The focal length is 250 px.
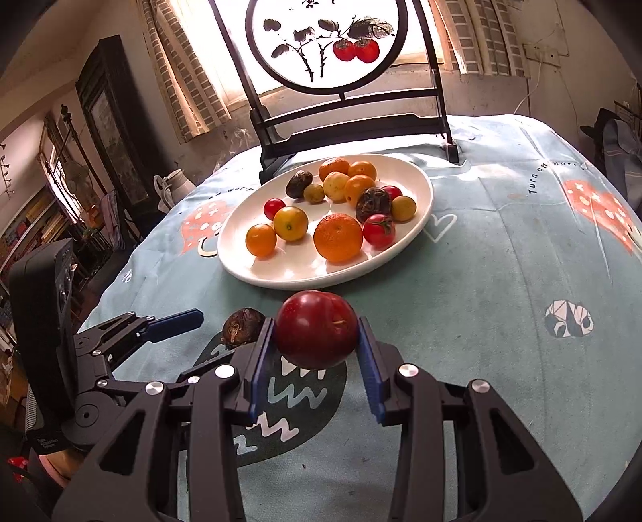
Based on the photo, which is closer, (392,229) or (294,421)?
(294,421)

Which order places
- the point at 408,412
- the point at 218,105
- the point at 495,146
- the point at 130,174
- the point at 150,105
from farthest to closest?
the point at 130,174
the point at 150,105
the point at 218,105
the point at 495,146
the point at 408,412

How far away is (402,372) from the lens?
7.5cm

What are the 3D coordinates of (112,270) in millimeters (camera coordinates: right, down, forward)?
(-1547, 60, 1387)

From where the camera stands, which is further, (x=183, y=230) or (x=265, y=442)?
(x=183, y=230)

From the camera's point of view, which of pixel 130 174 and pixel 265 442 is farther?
pixel 130 174

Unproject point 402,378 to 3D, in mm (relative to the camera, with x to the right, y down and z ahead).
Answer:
(28, 39, 72)

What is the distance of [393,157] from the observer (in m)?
0.304

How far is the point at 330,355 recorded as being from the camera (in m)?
0.101

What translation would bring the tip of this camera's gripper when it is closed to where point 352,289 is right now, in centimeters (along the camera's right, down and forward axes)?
(2.8, -1.3, 7.8)

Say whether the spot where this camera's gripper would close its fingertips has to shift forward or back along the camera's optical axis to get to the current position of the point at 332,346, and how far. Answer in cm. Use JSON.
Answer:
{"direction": "back", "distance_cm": 2.9}

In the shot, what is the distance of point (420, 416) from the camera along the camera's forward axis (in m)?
0.055

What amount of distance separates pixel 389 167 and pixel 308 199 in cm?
11.9

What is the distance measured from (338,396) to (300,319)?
82 mm

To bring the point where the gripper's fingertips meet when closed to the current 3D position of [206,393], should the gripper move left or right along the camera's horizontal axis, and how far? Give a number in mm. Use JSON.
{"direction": "left", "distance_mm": 35}

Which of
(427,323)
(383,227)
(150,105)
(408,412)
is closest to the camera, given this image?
(408,412)

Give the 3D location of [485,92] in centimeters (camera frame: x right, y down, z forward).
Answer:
(67.7, -68.4, 64.5)

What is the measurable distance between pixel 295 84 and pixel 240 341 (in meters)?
0.442

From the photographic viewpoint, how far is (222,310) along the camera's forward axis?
239 mm

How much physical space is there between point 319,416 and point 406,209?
0.647 ft

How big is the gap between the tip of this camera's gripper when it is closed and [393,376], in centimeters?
5.8

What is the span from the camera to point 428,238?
222 mm

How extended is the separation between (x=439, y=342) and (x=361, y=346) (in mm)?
82

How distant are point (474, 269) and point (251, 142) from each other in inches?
44.72

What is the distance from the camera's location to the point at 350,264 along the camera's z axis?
22.1 cm

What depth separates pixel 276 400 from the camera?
0.522ft

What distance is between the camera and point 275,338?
0.364 ft
